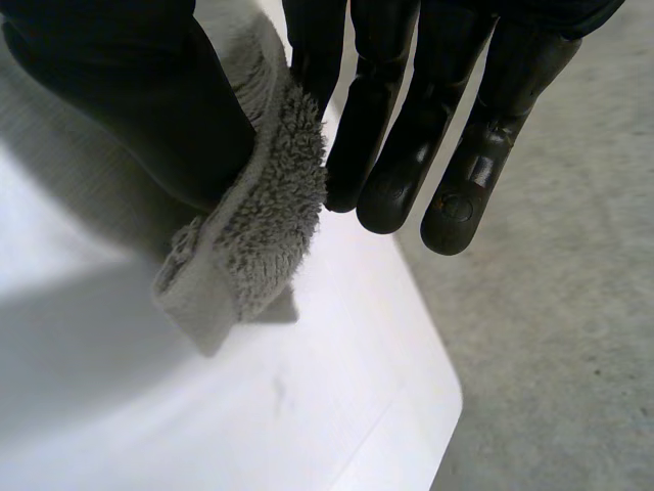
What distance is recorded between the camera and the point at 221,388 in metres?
0.340

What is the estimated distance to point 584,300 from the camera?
581 millimetres

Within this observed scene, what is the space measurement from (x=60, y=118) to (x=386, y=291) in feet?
1.531

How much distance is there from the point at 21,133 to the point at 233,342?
23.1 centimetres

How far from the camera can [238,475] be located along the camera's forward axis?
1.063ft

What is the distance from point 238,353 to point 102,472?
0.136 metres

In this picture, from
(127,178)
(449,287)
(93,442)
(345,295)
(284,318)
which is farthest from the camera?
(449,287)

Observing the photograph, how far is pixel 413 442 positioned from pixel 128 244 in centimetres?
42.9

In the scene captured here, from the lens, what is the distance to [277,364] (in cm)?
39.6

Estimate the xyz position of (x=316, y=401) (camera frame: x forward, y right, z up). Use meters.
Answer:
(0.417, -0.007, -0.165)

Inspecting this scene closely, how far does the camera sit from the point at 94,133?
1.091 feet

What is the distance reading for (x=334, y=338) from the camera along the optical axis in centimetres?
47.8

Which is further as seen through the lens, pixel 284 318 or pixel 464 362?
pixel 464 362

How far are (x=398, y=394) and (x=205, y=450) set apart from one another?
0.300 m

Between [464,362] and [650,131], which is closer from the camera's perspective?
[650,131]

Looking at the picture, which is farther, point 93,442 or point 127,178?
point 127,178

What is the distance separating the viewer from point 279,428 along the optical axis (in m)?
0.370

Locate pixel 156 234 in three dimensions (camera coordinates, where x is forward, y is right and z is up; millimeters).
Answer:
(344, -143, 6)

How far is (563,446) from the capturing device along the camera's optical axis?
2.109ft

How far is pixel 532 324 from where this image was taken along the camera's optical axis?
62.6cm

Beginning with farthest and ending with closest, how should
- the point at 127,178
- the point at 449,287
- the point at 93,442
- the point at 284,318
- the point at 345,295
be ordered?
1. the point at 449,287
2. the point at 345,295
3. the point at 284,318
4. the point at 127,178
5. the point at 93,442

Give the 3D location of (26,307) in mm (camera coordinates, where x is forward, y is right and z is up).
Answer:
(254, -190, -42)

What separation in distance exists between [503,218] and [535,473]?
440 millimetres
